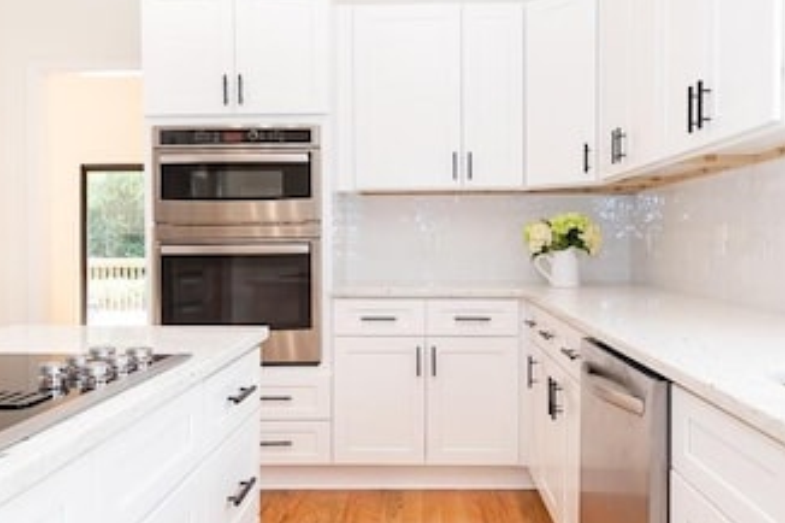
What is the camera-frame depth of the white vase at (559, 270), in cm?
361.3
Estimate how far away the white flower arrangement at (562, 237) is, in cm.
356.6
